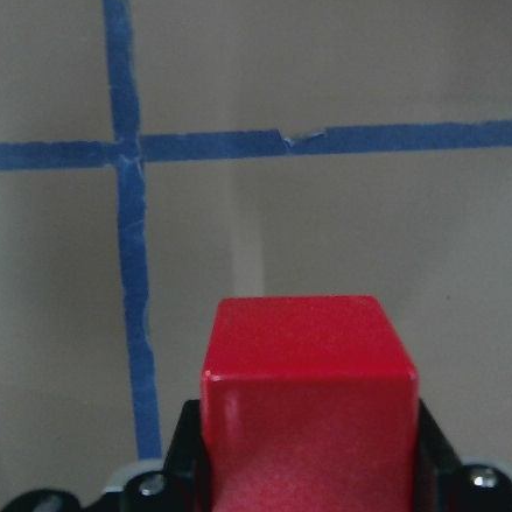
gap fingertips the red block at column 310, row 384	4 centimetres
